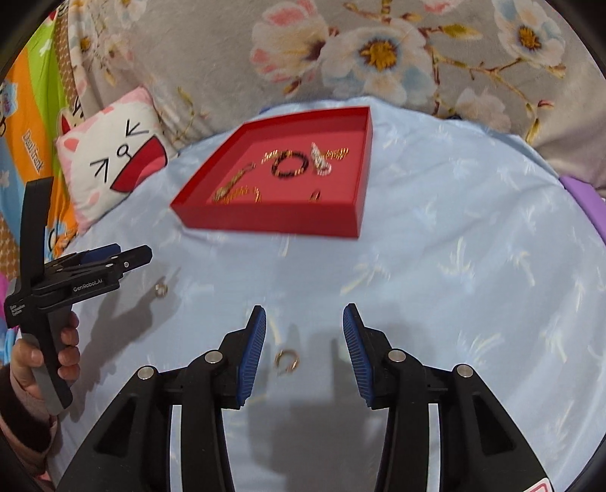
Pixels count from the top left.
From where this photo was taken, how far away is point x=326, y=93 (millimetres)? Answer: approximately 403 mm
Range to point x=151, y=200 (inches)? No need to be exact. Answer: approximately 17 in
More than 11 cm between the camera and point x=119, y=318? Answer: yes
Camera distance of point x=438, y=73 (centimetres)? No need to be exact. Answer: approximately 28 cm
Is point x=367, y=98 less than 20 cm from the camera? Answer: no
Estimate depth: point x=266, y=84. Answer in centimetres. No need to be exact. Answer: approximately 41 cm
